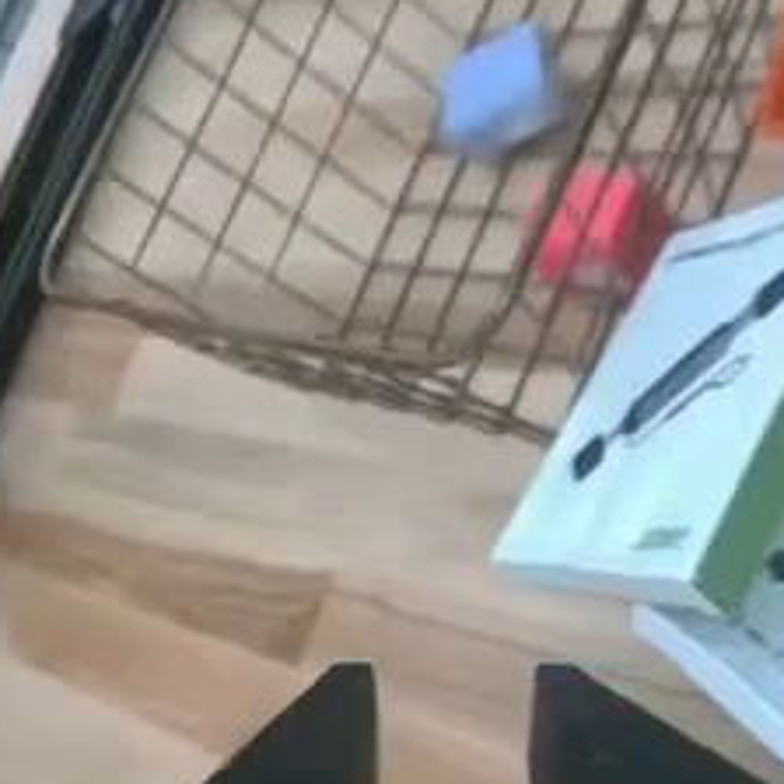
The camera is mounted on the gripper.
Query: Is there a pink cube in this image?
Result: Yes.
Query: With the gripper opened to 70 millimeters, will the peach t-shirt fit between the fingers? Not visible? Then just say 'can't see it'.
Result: can't see it
Query: Does this frame include the lilac cube?
Result: Yes.
